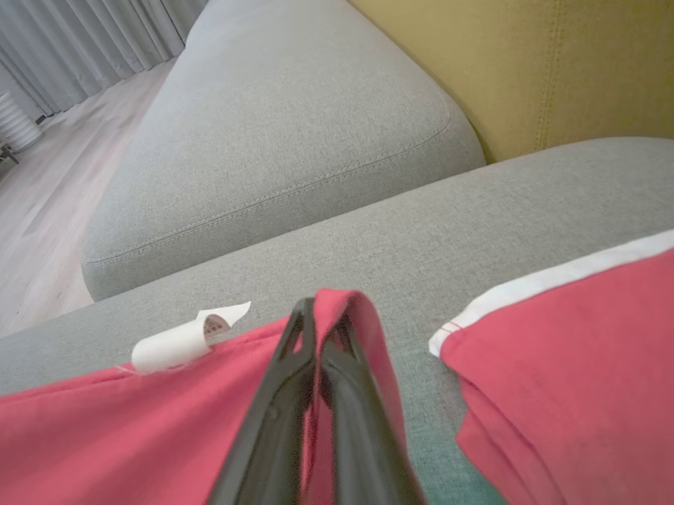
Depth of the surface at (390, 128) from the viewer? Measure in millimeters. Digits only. 404
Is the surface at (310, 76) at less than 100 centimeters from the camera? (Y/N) Y
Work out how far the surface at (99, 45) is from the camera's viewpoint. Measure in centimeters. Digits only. 280.1
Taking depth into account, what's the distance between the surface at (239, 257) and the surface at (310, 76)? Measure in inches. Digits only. 14.3
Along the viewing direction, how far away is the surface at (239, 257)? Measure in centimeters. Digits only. 29.2
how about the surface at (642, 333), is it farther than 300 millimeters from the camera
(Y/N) N
